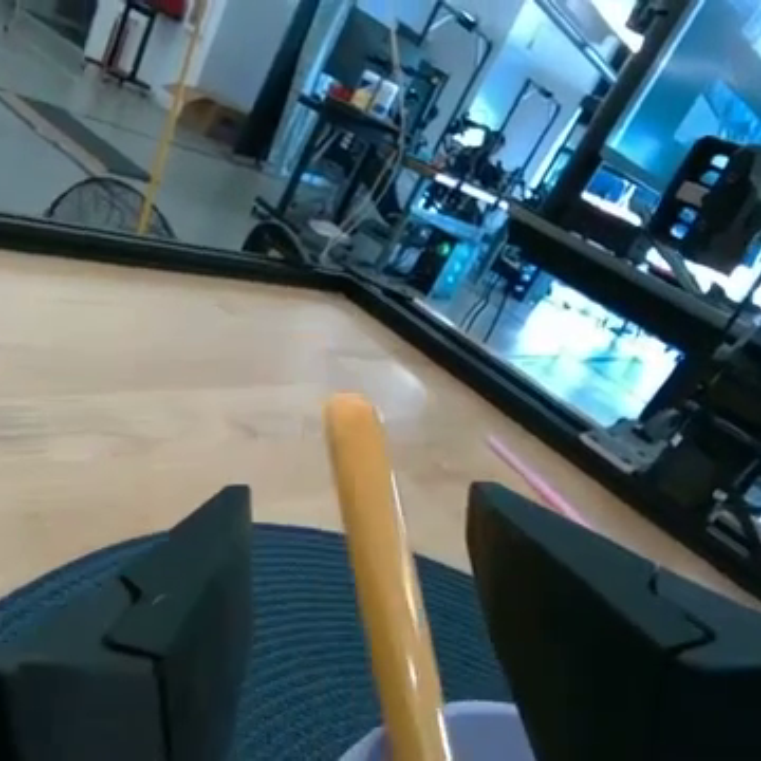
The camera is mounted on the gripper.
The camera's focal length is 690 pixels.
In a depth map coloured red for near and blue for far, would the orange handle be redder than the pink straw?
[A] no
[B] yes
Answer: B
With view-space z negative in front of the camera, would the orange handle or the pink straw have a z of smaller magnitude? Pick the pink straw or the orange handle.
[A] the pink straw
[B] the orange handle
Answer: B
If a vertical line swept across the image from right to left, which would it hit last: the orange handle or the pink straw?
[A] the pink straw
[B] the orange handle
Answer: B
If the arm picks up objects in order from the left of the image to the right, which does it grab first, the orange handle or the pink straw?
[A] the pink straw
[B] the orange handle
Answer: B
